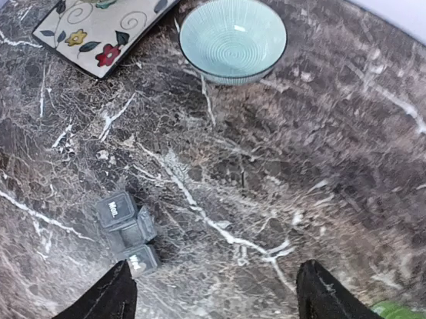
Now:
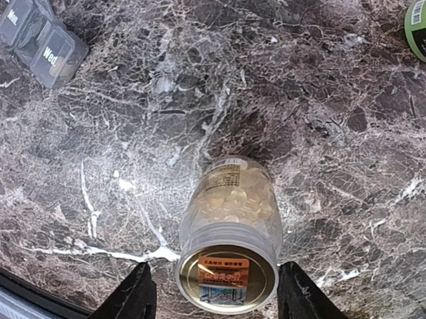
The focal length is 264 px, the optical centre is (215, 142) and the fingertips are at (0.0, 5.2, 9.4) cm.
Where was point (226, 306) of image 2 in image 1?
out of view
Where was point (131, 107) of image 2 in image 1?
[173, 313]
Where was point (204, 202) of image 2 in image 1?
out of view
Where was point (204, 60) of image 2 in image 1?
[231, 309]
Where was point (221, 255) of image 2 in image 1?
out of view
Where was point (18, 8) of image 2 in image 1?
[121, 206]
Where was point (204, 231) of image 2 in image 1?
out of view
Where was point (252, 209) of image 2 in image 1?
out of view
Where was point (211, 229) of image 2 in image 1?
out of view
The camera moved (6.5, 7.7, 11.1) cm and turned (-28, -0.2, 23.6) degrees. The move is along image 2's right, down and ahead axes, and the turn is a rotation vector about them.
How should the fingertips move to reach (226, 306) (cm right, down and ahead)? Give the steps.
Same point in image 1: out of view, so can't triangulate
Estimated depth ≈ 9.1 cm
Right of the camera ≈ 0.4 cm
Down from the camera ≈ 6.5 cm
From the fingertips = (right, down, depth) - fingertips = (0.4, 6.5, 9.1) - (0.0, 5.2, 9.4) = (0.4, 1.3, -0.3) cm
Would the fingertips close on that exact spot? maybe
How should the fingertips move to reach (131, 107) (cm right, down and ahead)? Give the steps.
Same point in image 1: (173, 313)
Lens distortion: too large to triangulate
Estimated depth ≈ 17.6 cm
Right of the camera ≈ -5.9 cm
Down from the camera ≈ -2.4 cm
From the fingertips = (right, down, depth) - fingertips = (-5.9, -2.4, 17.6) - (0.0, 5.2, 9.4) = (-5.9, -7.6, 8.2) cm
Would the fingertips close on that exact spot? no
